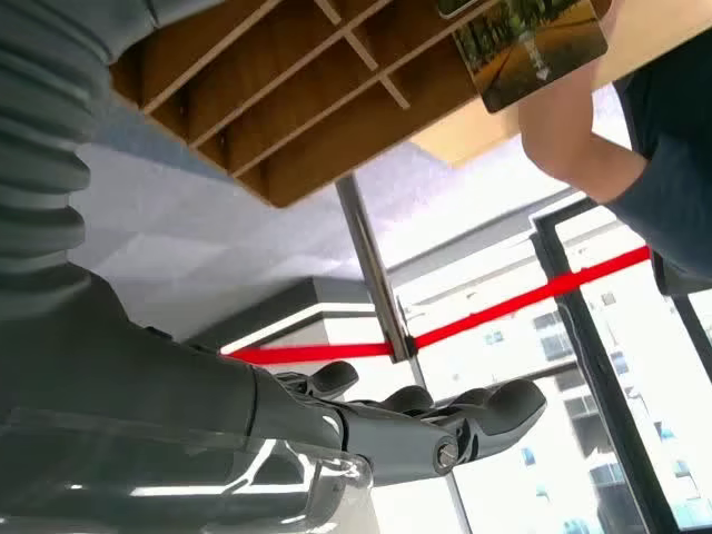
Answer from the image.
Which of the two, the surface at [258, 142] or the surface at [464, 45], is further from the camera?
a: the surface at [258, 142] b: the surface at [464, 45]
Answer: a
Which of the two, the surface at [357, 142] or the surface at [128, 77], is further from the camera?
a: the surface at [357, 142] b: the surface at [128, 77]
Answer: a
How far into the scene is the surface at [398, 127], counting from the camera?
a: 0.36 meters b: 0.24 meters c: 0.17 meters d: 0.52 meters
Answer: c
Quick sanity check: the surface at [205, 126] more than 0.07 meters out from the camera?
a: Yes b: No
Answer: a
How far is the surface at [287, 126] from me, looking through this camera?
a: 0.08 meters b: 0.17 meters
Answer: b
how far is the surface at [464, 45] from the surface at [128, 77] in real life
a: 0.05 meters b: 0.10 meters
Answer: b
